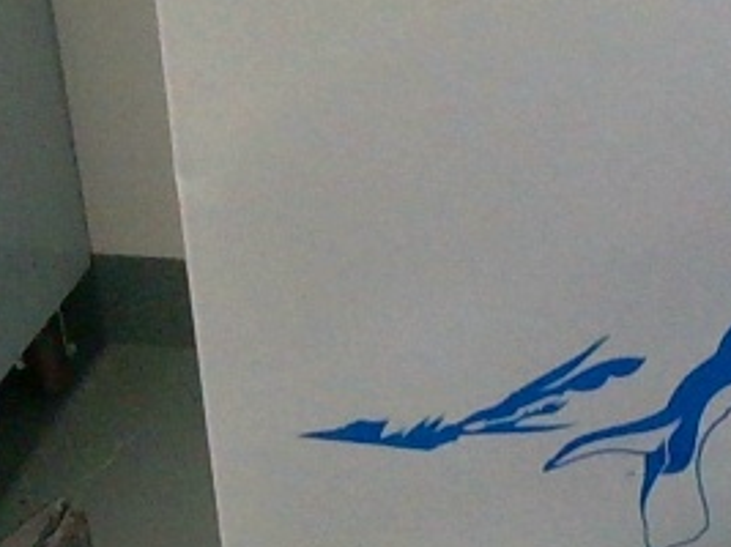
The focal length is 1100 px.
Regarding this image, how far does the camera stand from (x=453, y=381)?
36.3cm

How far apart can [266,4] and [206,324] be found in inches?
4.54

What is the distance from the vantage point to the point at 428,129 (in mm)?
323

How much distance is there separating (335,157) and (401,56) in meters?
0.04

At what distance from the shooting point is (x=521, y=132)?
315 mm

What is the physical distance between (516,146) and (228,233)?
97 millimetres

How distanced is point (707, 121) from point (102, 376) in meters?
0.75

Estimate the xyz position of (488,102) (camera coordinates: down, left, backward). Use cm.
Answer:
(-4.9, -3.6, -31.4)

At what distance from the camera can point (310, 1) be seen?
0.31 meters

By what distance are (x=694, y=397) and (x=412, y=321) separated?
0.306ft

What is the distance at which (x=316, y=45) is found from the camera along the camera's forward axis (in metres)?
0.32

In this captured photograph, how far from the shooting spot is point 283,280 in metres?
0.36

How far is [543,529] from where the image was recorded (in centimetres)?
38.4

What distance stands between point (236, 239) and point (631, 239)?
124 millimetres

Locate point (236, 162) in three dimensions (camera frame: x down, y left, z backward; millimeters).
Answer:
(-34, 39, -339)

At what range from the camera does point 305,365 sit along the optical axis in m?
0.37

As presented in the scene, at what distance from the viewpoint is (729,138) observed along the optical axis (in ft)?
0.98

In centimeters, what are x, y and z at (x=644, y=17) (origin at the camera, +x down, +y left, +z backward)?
(-6.8, -7.5, -29.0)
